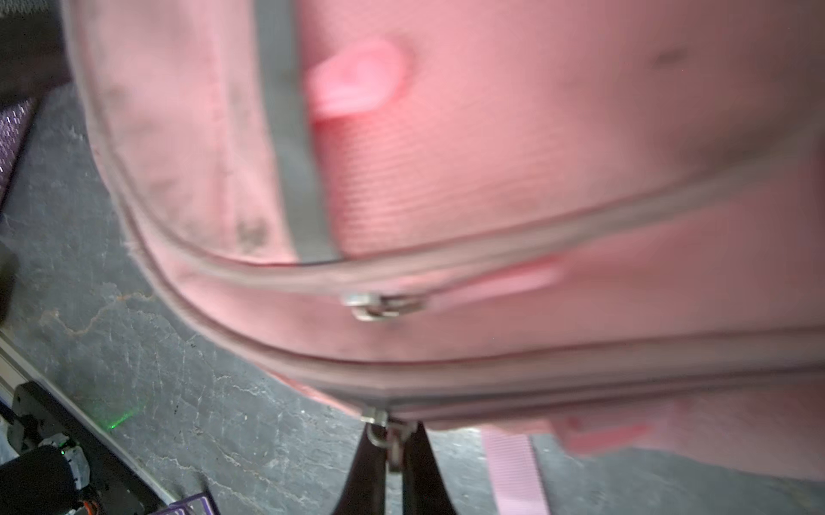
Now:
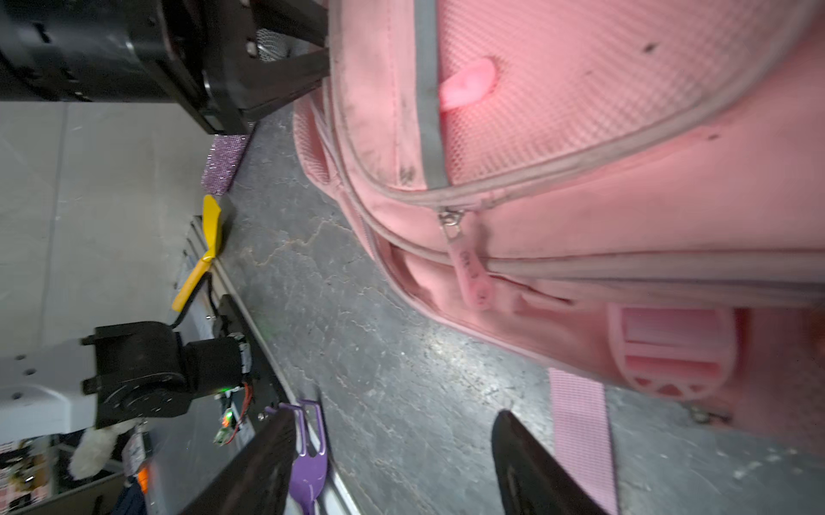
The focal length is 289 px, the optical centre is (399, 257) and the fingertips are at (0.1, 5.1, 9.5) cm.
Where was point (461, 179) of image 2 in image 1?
[362, 247]
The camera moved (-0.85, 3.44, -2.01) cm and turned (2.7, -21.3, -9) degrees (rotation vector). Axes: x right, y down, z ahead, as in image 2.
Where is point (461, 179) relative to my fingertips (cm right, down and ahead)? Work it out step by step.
In image 1: (362, 247)
Lens distortion: small
With the camera's turn undone = (362, 247) rotated by (-2.7, 21.3, 9) degrees = (472, 264)
Disparity in y = 264 − 179 = 85 px
Pixels from centre = 264 − 257 = 7 px
Depth = (focal length × move down − pixels from centre × move ahead) / disparity = (289 × 3.44 − 7 × (-2.01)) / 85 = (994.16 − (-14.07)) / 85 = 1008.23 / 85 = 11.9 cm
Right of the camera ≈ 2.6 cm
Down from the camera ≈ -3.0 cm
Offset = (right, down, depth) − fingertips = (2.6, -3.0, 11.9) − (0.1, 5.1, 9.5) = (2.5, -8.1, 2.4) cm
Between the fingers? no
